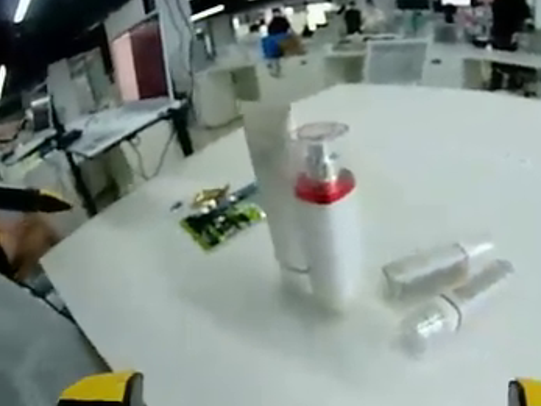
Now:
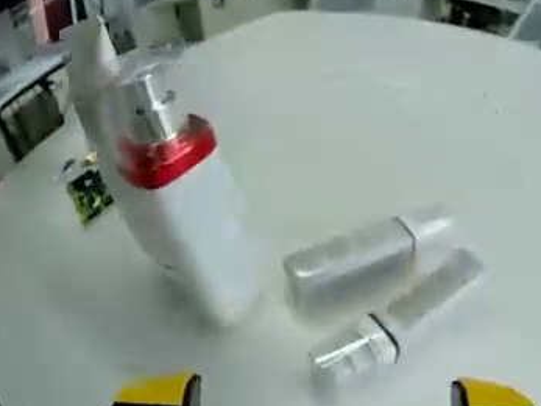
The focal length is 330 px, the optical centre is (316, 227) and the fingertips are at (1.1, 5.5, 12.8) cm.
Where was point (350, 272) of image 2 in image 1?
[425, 273]
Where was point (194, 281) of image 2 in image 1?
[330, 278]
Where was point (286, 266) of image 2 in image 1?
[384, 271]
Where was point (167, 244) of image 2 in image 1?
[318, 253]
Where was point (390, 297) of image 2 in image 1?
[450, 288]
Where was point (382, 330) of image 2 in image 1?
[451, 306]
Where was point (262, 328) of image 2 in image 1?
[365, 312]
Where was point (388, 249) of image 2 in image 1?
[450, 261]
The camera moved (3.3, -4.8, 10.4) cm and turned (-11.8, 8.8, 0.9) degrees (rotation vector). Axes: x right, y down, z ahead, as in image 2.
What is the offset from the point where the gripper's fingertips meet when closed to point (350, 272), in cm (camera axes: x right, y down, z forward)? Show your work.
Same point in image 1: (425, 273)
Lens distortion: small
Without the rotation = (425, 273) rotated by (11.8, -8.8, -0.9) degrees = (371, 203)
Parallax in y = 203 − 272 = -69 px
Pixels from centre = 203 − 227 = -24 px
Depth = (focal length × move down − pixels from centre × move ahead) / parallax = (330 × (-4.8) − (-24) × 10.4) / (-69) = (-1584 − (-249.6)) / (-69) = -1334.4 / (-69) = 19.3 cm
Right of the camera = (x − centre x) × depth / focal length = (350 − 316) × 19.3 / 330 = 2.0 cm
Down from the camera = (y − centre y) × depth / focal length = (272 − 227) × 19.3 / 330 = 2.6 cm
Offset = (right, down, depth) − fingertips = (2.0, 2.6, 19.3) − (1.1, 5.5, 12.8) = (0.9, -2.9, 6.5) cm
Between the fingers? no
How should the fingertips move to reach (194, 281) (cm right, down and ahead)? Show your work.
Same point in image 1: (330, 278)
Lens distortion: too large to triangulate
Depth ≈ 15.8 cm
Right of the camera ≈ -6.2 cm
Down from the camera ≈ 2.7 cm
Offset = (right, down, depth) − fingertips = (-6.2, 2.7, 15.8) − (1.1, 5.5, 12.8) = (-7.3, -2.8, 3.0) cm
Between the fingers? no
